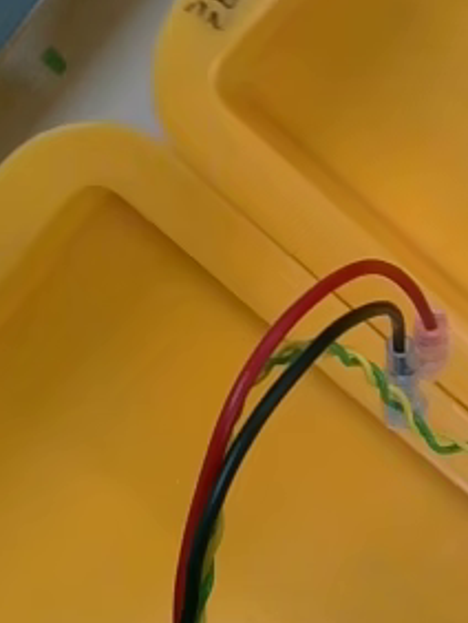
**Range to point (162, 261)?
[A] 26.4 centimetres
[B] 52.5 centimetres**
A

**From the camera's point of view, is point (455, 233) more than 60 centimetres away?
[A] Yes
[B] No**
B

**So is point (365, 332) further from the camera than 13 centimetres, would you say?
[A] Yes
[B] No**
A

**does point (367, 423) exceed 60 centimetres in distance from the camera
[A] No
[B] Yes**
A

